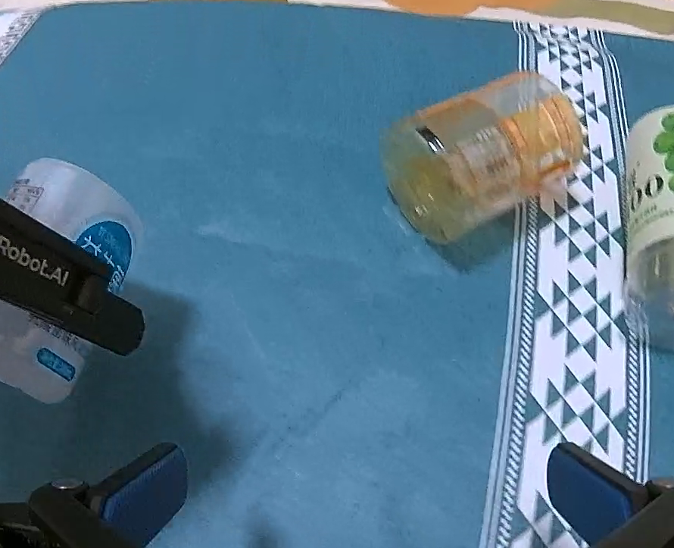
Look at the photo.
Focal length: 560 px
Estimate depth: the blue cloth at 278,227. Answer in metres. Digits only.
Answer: 0.274
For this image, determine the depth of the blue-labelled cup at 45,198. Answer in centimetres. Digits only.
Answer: 17.7
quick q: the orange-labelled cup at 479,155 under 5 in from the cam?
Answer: no
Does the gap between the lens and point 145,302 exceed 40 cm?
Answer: no
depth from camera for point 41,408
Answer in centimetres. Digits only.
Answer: 23.0
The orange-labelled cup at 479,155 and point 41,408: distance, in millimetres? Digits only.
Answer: 224
